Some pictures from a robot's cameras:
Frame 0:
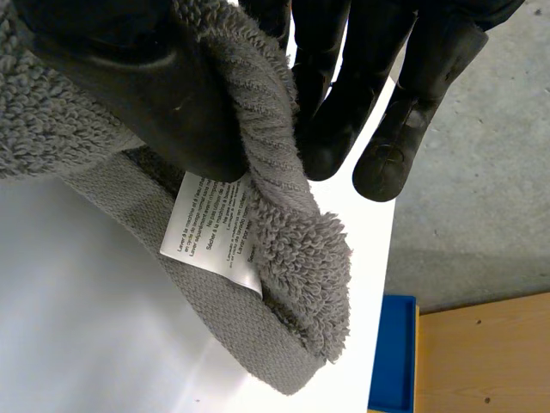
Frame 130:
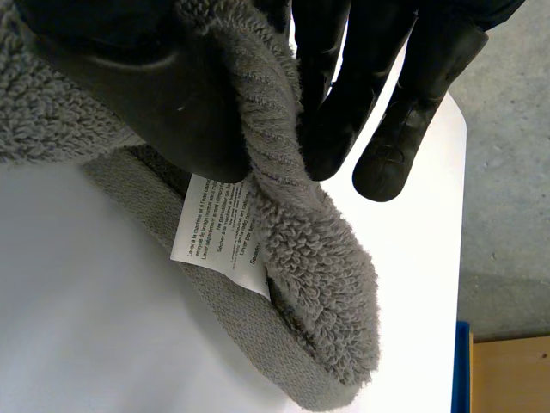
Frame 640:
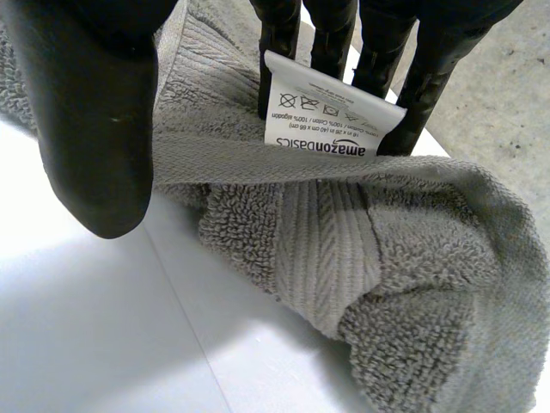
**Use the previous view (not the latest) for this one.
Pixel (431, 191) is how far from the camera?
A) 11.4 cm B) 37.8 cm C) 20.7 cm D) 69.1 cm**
B

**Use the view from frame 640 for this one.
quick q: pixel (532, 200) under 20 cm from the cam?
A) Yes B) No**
B

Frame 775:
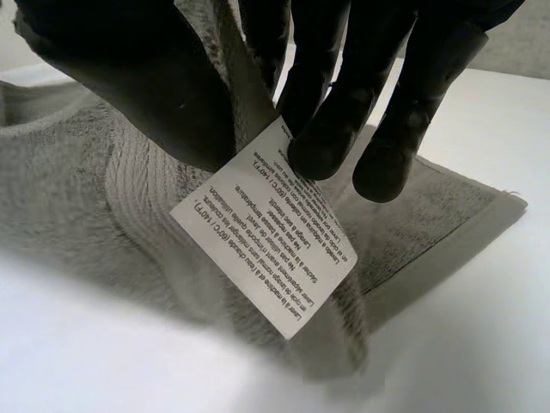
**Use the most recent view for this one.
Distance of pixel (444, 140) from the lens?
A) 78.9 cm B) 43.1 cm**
B

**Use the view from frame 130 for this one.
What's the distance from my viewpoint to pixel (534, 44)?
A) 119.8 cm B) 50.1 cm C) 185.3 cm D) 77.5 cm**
B

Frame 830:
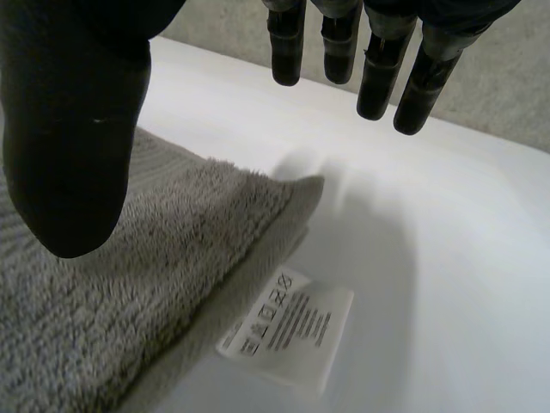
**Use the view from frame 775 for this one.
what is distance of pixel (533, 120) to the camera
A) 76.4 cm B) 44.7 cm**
B

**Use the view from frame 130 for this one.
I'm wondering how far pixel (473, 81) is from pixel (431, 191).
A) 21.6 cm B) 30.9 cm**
B

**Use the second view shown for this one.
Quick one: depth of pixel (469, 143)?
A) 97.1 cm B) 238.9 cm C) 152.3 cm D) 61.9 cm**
D

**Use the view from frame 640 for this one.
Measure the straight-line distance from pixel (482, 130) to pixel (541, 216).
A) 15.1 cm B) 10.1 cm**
A

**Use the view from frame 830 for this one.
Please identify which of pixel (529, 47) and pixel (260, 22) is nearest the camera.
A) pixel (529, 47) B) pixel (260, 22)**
A

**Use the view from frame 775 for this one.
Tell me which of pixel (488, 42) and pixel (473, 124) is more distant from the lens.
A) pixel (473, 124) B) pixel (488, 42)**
B

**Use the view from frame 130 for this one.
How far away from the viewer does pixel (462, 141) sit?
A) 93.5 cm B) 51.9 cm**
B

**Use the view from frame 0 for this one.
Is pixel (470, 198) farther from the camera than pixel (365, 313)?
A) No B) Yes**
B

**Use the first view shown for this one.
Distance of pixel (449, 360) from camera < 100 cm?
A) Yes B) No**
A

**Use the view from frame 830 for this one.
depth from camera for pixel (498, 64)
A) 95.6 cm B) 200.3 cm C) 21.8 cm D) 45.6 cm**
D

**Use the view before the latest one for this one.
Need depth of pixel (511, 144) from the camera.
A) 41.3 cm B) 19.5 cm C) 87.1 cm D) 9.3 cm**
A

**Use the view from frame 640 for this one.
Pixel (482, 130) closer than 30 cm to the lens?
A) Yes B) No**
B

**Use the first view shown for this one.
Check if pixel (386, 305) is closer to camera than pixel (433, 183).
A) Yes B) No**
B

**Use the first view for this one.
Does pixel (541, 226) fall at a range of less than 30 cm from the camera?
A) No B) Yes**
A

